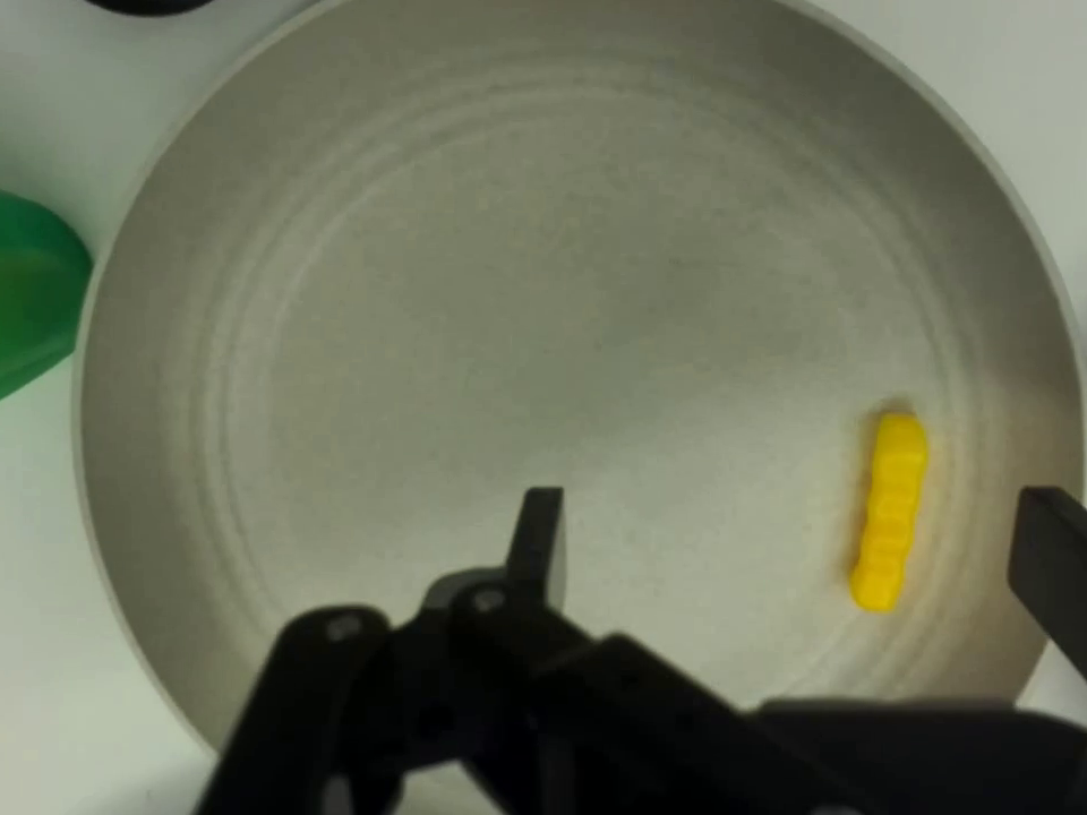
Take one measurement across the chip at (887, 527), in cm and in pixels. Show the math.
Actual span: about 5.3 cm
Edges: (873, 610), (907, 414)
Span in the image = sqrt((907 - 873)^2 + (610 - 414)^2) = 199 px
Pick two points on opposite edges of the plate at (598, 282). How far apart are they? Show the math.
Actual span: about 24.5 cm
Edges: (80, 386), (1068, 325)
Span in the image = sqrt((1068 - 80)^2 + (386 - 325)^2) = 990 px
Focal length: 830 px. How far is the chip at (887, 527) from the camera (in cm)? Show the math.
Depth = focal length * actual span / span in the image = 830 * 5.3 / 199 = 22.1 cm
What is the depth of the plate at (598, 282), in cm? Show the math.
Depth = focal length * actual span / span in the image = 830 * 24.5 / 990 = 20.5 cm
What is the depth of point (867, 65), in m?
0.176
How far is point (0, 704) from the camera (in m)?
0.278
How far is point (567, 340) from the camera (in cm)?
22.6
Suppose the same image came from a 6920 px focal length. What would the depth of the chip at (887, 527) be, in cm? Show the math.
Depth = focal length * actual span / span in the image = 6920 * 5.3 / 199 = 184.3 cm
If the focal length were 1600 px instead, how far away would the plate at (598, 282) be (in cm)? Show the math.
Depth = focal length * actual span / span in the image = 1600 * 24.5 / 990 = 39.6 cm
